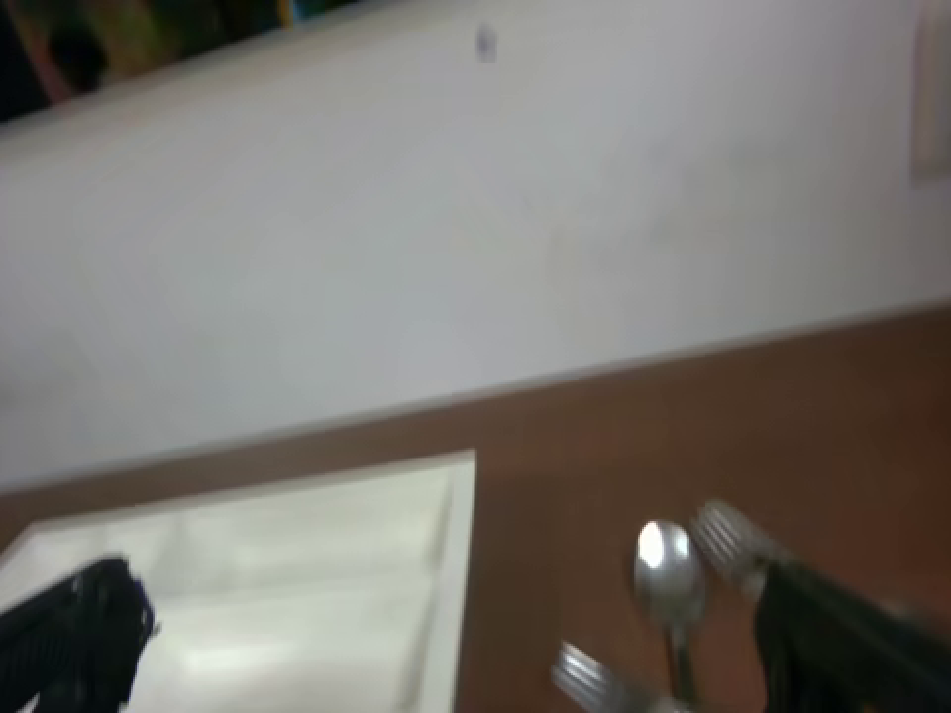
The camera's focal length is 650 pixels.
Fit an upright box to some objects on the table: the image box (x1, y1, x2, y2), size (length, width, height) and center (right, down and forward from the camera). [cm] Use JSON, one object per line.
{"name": "metal spoon", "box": [632, 521, 705, 705], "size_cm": [11.8, 4.2, 1.8], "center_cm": [12.0, 15.0, 41.5]}

